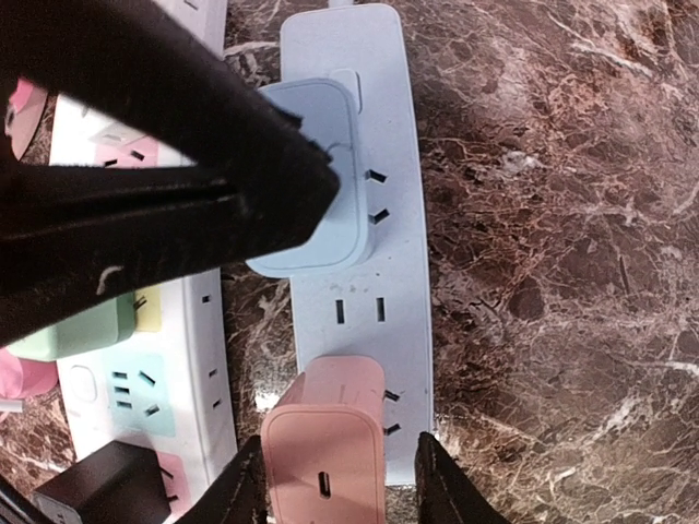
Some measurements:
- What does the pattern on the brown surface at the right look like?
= It has a marbled pattern with pale, branching veins.
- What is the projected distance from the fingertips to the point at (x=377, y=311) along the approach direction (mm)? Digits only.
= 35
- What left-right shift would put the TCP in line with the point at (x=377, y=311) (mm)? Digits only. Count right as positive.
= 11
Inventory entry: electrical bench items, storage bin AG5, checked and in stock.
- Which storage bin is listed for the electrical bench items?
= Bin AG5
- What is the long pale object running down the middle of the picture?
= A power strip
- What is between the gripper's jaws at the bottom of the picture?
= A pink plug or adapter
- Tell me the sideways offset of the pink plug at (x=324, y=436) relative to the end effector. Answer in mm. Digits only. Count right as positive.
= -3
